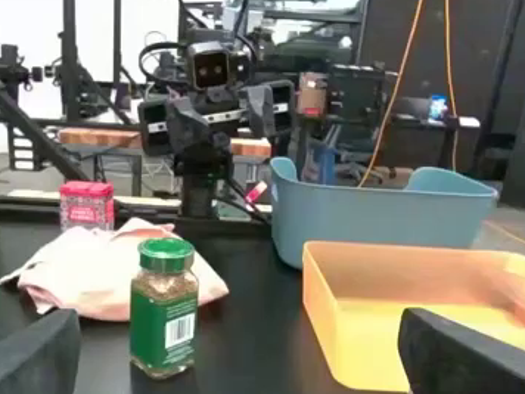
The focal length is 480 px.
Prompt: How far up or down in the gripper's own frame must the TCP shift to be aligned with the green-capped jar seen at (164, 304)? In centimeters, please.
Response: Move 11.0 centimeters down.

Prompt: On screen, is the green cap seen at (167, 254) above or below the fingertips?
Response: The green cap seen at (167, 254) appears above the fingertips in the image.

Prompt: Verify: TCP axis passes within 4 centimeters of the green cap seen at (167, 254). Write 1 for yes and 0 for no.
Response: 0

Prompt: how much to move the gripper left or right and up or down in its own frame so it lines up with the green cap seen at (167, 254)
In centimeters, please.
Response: Move the gripper 3.9 centimeters left and 7.1 centimeters down.

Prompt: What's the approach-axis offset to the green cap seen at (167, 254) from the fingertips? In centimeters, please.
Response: 23.9 centimeters.

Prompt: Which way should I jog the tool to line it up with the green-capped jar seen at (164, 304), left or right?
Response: Looks like left.

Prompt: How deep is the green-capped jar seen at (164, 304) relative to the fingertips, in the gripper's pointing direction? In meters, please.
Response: Something like 0.235 meters.

